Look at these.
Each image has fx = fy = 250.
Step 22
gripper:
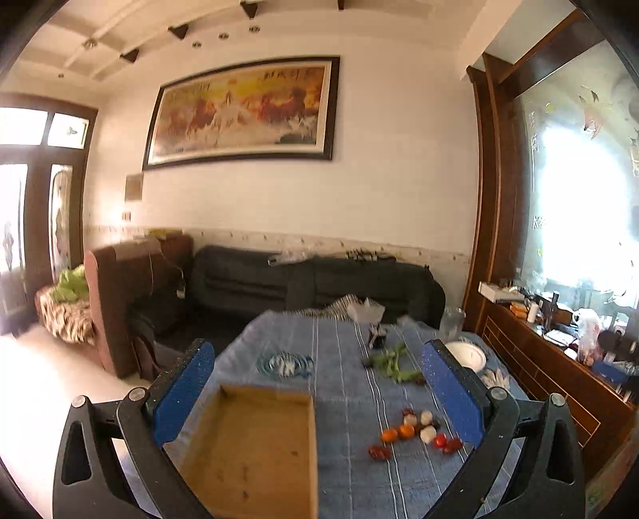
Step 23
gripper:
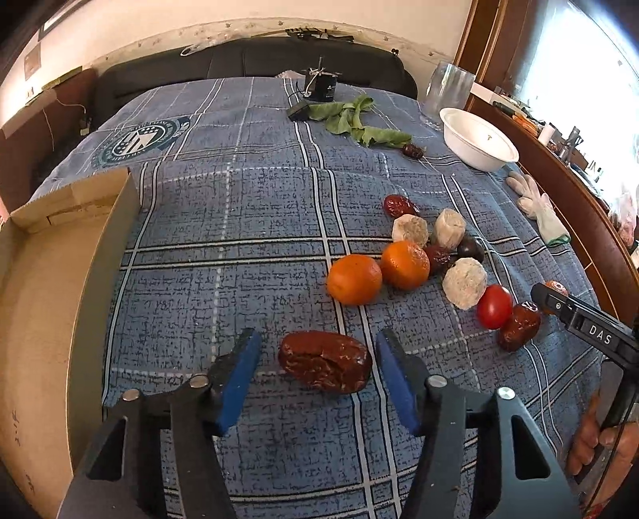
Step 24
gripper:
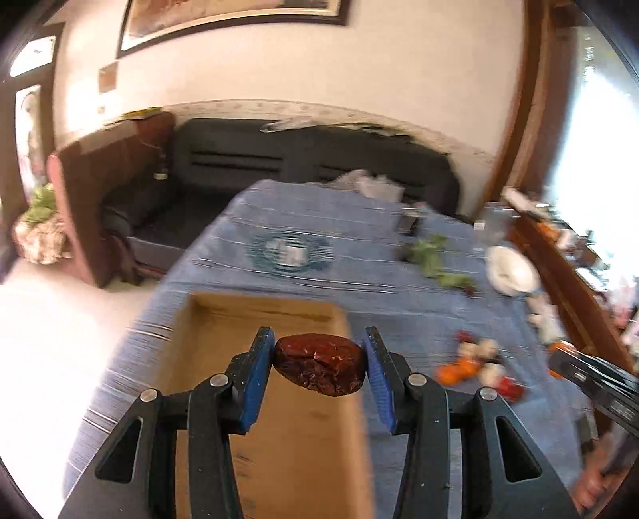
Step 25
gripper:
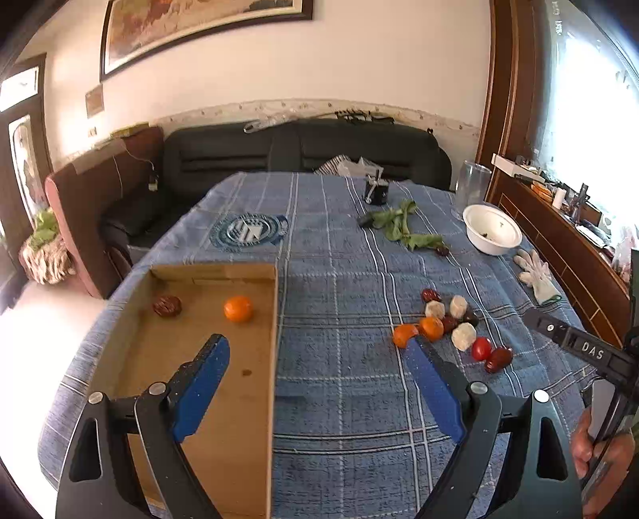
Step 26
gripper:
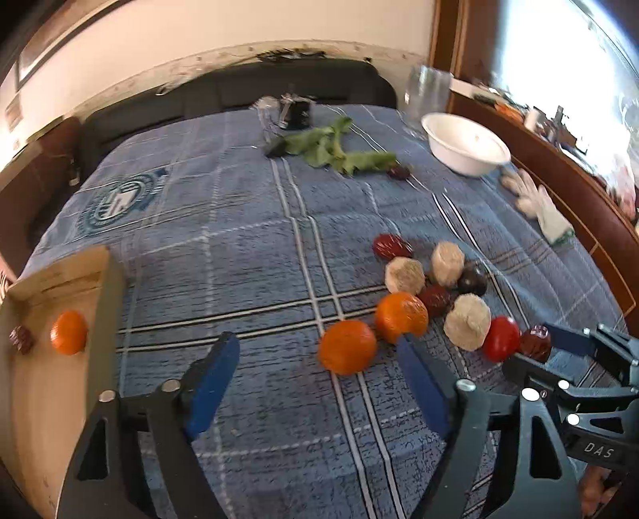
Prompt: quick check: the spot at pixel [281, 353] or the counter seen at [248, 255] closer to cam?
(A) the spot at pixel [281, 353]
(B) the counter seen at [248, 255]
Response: (A)

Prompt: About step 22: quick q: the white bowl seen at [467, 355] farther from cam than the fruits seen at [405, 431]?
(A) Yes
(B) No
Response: (A)

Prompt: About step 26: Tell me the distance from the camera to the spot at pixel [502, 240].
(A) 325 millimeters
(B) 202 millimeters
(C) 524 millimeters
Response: (B)

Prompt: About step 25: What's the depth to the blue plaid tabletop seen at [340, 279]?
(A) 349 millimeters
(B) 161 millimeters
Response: (A)

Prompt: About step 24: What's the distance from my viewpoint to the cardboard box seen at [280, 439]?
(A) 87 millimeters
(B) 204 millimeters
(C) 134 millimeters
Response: (B)

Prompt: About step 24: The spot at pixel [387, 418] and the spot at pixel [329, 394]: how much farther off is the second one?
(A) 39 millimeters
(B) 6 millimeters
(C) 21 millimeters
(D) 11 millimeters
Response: (A)

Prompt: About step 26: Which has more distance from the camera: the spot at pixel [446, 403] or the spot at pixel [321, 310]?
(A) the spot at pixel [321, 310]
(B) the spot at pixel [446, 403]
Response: (A)

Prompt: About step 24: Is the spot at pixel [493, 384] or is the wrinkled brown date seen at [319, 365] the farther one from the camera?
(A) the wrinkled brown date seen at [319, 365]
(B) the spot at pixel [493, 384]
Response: (B)

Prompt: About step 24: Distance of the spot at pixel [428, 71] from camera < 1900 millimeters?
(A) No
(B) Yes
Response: (B)

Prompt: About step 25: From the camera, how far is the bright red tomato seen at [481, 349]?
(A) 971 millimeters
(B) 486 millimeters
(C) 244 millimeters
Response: (C)

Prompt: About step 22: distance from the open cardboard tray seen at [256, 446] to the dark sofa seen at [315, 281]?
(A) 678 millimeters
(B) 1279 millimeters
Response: (B)

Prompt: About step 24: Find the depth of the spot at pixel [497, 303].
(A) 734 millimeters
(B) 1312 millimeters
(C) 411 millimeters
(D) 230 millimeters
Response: (C)

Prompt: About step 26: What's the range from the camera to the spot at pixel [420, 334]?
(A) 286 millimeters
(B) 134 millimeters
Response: (B)

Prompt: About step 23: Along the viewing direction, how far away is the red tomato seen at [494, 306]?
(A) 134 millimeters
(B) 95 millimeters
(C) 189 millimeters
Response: (A)

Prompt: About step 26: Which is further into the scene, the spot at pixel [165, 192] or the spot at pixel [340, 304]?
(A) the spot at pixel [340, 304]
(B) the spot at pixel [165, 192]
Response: (B)

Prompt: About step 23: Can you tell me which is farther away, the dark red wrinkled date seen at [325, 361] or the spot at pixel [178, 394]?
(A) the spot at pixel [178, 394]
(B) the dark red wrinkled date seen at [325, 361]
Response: (B)

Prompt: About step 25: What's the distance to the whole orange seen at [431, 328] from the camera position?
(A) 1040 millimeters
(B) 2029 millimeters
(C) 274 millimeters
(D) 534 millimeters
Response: (C)

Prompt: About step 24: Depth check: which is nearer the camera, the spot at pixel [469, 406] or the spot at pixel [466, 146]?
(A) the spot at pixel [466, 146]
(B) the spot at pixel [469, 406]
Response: (B)

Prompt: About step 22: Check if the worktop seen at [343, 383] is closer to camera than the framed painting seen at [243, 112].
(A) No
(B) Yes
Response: (B)

